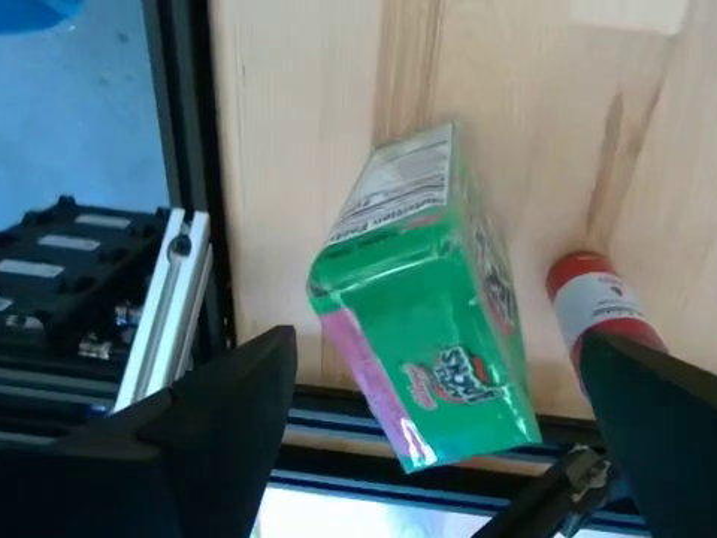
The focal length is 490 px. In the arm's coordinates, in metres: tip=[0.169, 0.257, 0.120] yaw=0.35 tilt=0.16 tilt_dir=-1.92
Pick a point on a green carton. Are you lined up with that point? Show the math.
Green carton: at (408, 283)
Spot straight below the gripper: (445, 323)
Offset right in the picture ≈ -0.009 m
Offset up in the picture ≈ 0.011 m
Picture right, in the arm's axes = (cos(yaw), sin(yaw)) = (cos(0.35), sin(0.35)) = (0.939, 0.343)
Picture up, in the arm's axes = (-sin(yaw), cos(yaw)) = (-0.343, 0.939)
Move = offset right × picture right + offset up × picture up = -0.009 × (0.939, 0.343) + 0.011 × (-0.343, 0.939) = (-0.012, 0.007) m
New position = tip + move = (0.169, 0.257) + (-0.012, 0.007) = (0.157, 0.264) m
Distance to move = √((-0.012)² + 0.007²) = 0.014 m
Lined up (within 0.02 m)? 0.014 < 0.02, so yes
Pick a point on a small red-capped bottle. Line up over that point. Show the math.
Small red-capped bottle: at (590, 296)
Spot straight below the gripper: (445, 323)
Offset right in the picture ≈ 0.063 m
Offset up in the picture ≈ -0.040 m, ignoring height (the point only appears above the landing spot because of the viewpoint)
Picture right, in the arm's axes = (cos(yaw), sin(yaw)) = (cos(0.35), sin(0.35)) = (0.939, 0.343)
Picture up, in the arm's axes = (-sin(yaw), cos(yaw)) = (-0.343, 0.939)
Move = offset right × picture right + offset up × picture up = 0.063 × (0.939, 0.343) + (-0.040) × (-0.343, 0.939) = (0.073, -0.016) m
New position = tip + move = (0.169, 0.257) + (0.073, -0.016) = (0.242, 0.241) m
Distance to move = √(0.073² + (-0.016)²) = 0.075 m
Already lined up (within 0.02 m)? 0.075 ≥ 0.02, so no
